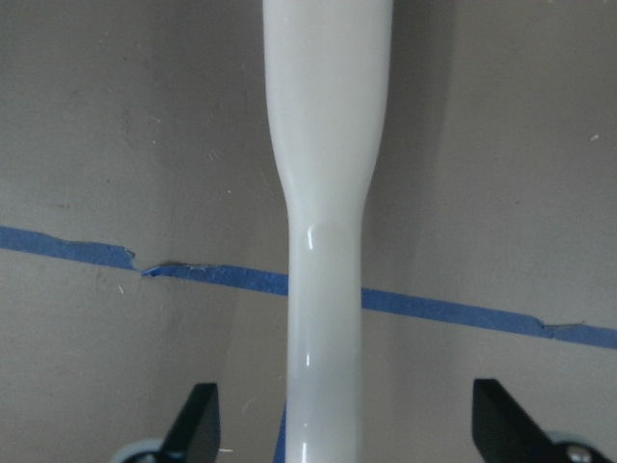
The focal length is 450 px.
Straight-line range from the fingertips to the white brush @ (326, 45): 11.7 cm.
